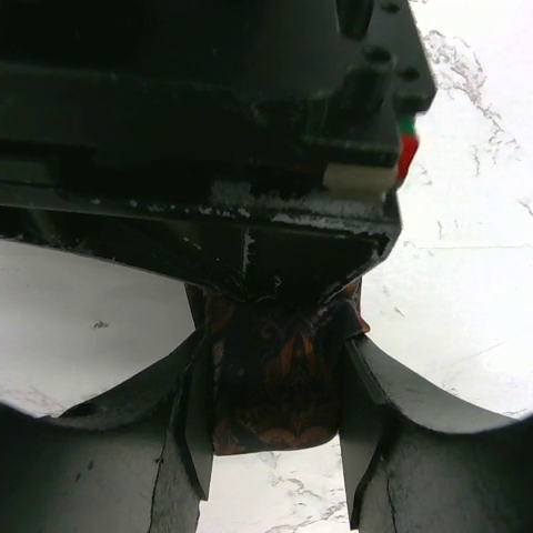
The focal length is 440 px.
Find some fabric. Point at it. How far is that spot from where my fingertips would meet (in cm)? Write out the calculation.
Where the fingertips would meet: at (277, 323), depth: about 14.9 cm
Fabric: at (277, 354), depth: about 11.5 cm
Forward = object depth - fingertip depth = 11.5 - 14.9 = -3.4 cm
Right of the fingertips: about 0.0 cm
Down from the fingertips: about 0.4 cm
Straight-line distance = sqrt(forward^2 + right^2 + down^2) = sqrt((-3.4)^2 + 0.0^2 + 0.4^2) = 3.4 cm
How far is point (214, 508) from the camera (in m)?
0.195
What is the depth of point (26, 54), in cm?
4.7
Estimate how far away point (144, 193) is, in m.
0.063
